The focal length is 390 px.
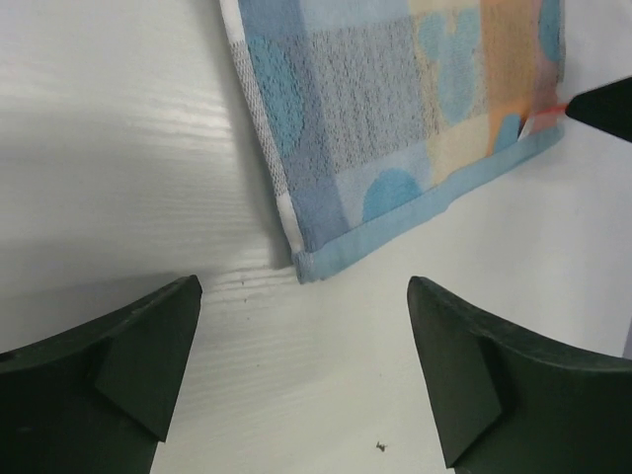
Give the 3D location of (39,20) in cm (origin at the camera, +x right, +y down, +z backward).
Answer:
(-8.2, -6.5, -11.2)

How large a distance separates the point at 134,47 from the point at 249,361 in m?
0.134

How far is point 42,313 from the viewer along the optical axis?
0.416ft

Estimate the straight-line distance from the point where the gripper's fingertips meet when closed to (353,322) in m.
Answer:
0.076

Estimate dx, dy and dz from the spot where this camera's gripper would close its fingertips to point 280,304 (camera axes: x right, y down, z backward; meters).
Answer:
(-0.012, 0.013, -0.035)

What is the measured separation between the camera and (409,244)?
232 millimetres

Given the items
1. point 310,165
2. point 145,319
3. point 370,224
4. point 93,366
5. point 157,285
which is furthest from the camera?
point 370,224

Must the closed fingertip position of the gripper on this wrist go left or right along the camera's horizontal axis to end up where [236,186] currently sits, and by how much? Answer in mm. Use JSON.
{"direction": "left", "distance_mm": 28}

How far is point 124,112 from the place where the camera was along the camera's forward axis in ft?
0.425

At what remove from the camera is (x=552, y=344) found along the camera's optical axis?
0.269 ft

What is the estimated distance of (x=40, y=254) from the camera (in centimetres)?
12.3

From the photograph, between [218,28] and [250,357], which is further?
[250,357]

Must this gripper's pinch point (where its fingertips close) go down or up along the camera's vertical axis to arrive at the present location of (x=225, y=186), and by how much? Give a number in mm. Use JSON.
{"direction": "up", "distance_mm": 39}

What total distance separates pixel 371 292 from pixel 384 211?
47 millimetres

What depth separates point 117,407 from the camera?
0.291 feet

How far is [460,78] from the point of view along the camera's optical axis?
9.00 inches

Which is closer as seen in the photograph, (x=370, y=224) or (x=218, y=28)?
(x=218, y=28)

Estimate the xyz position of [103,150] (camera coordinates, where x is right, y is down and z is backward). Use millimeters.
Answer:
(-72, -31, -128)

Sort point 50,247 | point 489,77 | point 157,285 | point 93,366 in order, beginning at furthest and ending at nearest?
point 489,77
point 157,285
point 50,247
point 93,366

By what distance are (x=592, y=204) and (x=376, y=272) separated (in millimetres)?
304

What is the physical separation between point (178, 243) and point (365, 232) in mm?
98

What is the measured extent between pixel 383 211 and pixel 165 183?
0.378 ft

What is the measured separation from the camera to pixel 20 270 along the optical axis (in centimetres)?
12.1

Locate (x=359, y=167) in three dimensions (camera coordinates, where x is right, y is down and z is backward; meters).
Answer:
(0.021, -0.038, -0.195)

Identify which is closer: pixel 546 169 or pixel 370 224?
pixel 370 224

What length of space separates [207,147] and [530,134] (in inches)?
9.74

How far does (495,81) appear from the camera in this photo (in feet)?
0.810
